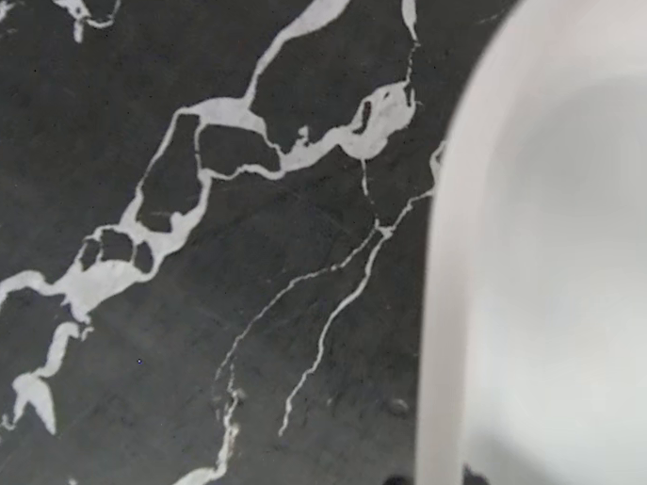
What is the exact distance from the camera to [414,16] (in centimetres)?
14.5

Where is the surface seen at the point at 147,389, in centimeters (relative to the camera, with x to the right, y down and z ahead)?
(-3.7, 2.9, 15.6)

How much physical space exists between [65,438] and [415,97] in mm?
105

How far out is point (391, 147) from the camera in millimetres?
147

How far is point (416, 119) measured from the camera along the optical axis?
0.479 feet

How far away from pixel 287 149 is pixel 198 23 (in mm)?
35

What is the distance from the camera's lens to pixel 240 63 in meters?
0.15

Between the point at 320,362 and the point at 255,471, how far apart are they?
0.03 metres

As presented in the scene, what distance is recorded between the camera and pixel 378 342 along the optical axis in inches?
5.89

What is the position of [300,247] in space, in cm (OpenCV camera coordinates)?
(-0.4, 0.0, 15.1)

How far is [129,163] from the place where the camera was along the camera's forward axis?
0.15m

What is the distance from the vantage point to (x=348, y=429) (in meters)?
0.15

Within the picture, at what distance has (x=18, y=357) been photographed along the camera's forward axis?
0.519ft

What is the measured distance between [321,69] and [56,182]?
64 mm

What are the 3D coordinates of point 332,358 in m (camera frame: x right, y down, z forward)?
(0.003, 0.024, 0.151)

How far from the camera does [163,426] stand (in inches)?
6.13

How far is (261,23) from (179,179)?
0.127 feet

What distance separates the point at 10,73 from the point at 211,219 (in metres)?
0.06
